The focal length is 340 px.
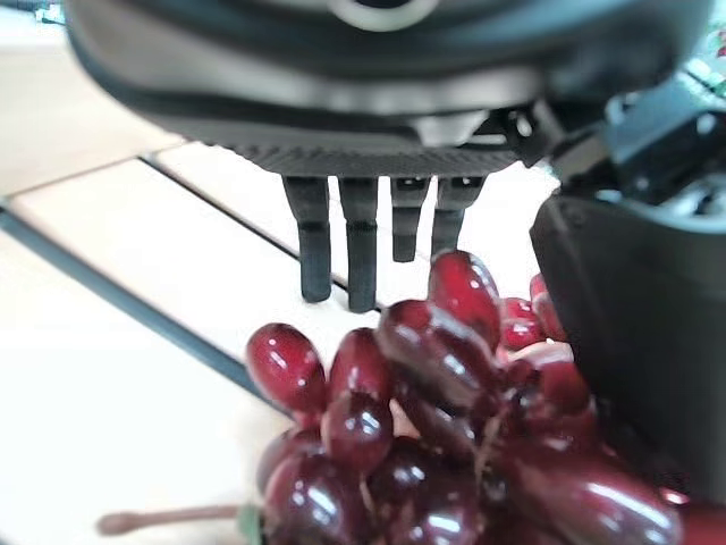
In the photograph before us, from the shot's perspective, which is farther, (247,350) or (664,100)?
(247,350)

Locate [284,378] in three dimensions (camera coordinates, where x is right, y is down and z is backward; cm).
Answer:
(-2.6, 2.6, -9.4)

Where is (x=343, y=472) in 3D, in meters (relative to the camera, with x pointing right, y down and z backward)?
(-0.008, 0.043, -0.078)

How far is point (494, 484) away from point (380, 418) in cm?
2.8

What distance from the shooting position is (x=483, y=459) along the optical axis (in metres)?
0.079

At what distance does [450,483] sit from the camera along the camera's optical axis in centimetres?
7.8

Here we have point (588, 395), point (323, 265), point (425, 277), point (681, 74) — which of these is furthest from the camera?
point (425, 277)

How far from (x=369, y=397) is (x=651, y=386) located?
57 mm

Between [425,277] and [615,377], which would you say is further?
[425,277]

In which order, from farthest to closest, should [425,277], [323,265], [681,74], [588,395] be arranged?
[425,277] > [323,265] > [588,395] > [681,74]

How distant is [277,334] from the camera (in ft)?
0.326

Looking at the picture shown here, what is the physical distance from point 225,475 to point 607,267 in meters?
0.116

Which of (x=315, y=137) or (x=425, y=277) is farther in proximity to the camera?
(x=425, y=277)

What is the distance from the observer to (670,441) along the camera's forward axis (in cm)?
6.5

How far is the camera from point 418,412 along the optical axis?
8.6 centimetres

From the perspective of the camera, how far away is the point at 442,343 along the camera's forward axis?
0.263ft

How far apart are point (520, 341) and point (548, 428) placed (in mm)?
63

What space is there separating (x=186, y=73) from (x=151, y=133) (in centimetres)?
19.4

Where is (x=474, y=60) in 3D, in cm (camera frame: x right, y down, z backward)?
(1.3, -3.0, -4.6)

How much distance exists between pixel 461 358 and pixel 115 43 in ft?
0.266

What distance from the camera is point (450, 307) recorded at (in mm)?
91

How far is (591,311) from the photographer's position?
6.5 centimetres

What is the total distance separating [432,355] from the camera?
3.12 inches
